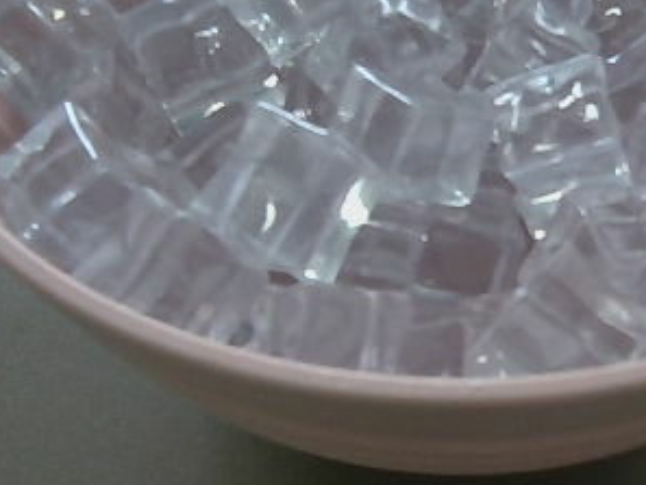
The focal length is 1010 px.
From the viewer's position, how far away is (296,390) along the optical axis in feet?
0.433

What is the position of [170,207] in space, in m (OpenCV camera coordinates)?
(-0.026, -0.006, 0.183)

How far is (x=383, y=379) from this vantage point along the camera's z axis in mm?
129

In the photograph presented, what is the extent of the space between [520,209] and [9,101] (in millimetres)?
96

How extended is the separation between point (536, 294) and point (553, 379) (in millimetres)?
45

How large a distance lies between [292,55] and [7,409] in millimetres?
110

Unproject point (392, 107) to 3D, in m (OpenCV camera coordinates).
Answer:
(0.014, -0.028, 0.206)

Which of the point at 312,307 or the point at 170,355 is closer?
the point at 170,355

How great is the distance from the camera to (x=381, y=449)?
0.155 meters

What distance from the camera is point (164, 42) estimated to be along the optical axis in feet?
0.702

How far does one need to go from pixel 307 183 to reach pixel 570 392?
8.0cm

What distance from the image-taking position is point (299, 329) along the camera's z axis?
0.556 feet

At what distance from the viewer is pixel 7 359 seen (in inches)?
10.24

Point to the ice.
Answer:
(438, 90)

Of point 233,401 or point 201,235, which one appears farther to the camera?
point 201,235

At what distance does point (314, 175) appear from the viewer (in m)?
0.194

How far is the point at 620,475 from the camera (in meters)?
0.221
